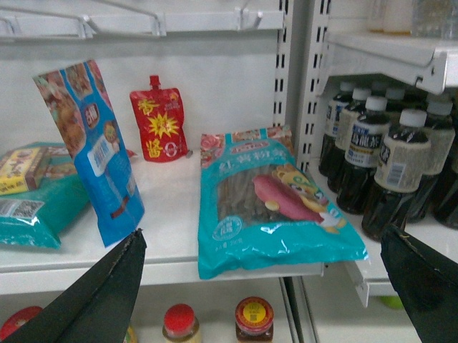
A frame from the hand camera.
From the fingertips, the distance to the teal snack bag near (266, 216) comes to 27.9 cm.
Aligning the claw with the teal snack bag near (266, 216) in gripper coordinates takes 3.4 cm to the right and 16.4 cm down.
